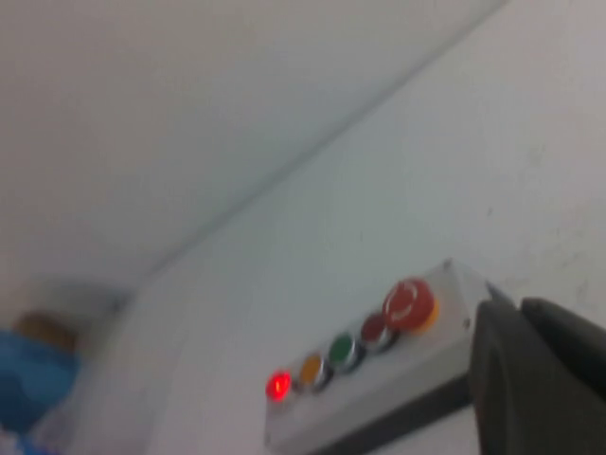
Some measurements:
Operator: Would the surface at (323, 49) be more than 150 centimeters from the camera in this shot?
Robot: nope
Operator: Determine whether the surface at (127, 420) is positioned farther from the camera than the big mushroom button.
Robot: yep
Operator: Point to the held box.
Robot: I don't see any held box in this image.
